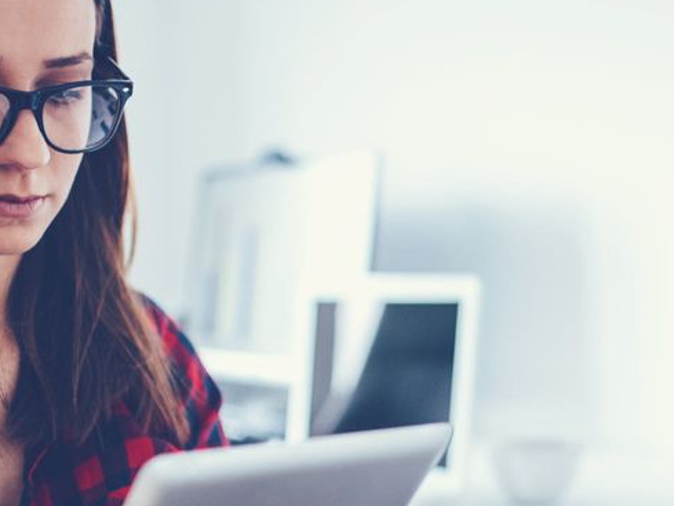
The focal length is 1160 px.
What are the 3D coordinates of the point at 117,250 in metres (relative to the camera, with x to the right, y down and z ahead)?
(-0.21, 0.00, 1.12)

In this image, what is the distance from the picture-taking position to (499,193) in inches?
71.7

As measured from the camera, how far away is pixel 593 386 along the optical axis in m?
1.68

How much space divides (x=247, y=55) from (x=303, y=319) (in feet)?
2.42

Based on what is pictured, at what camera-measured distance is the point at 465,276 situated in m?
1.68

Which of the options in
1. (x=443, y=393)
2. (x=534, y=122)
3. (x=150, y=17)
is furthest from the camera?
(x=150, y=17)

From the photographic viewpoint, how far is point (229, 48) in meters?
2.40

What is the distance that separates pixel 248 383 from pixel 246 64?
734 mm

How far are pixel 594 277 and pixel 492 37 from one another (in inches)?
16.9

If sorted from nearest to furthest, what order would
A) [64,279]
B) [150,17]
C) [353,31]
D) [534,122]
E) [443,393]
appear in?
[64,279] → [443,393] → [534,122] → [353,31] → [150,17]

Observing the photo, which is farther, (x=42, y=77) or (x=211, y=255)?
(x=211, y=255)

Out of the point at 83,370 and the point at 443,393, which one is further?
the point at 443,393

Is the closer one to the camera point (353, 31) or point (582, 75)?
point (582, 75)

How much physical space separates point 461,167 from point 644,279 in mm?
396

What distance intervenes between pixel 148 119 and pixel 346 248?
919mm

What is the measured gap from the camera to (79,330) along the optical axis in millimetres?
1041

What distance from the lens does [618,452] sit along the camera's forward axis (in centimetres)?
164

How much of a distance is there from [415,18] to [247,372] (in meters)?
0.66

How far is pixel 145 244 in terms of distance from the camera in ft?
8.31

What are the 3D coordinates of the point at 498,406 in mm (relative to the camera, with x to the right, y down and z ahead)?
(256, 243, 1816)

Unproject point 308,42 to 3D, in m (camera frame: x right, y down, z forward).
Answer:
(-0.05, -0.39, 2.20)

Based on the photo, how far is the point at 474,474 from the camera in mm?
1565

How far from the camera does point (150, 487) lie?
565 mm
